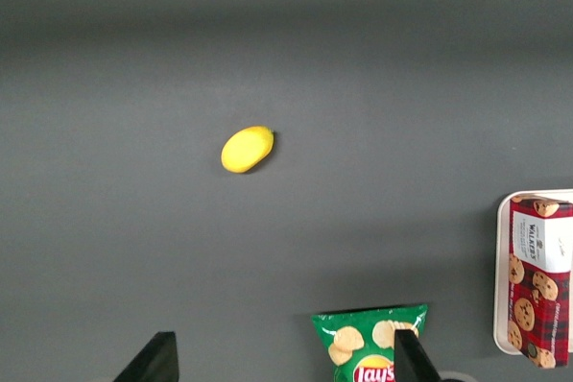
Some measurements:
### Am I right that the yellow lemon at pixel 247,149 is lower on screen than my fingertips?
No.

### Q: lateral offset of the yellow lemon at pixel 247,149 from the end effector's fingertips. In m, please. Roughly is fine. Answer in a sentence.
Centering the tool tip on the yellow lemon at pixel 247,149 calls for a sideways translation of 0.07 m left.

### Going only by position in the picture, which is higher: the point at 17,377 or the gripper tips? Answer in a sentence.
In the picture, the gripper tips appear higher than the point at 17,377.

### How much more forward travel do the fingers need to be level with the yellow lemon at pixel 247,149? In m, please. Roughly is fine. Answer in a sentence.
The approach depth from the fingertips to the yellow lemon at pixel 247,149 is about 0.37 m.

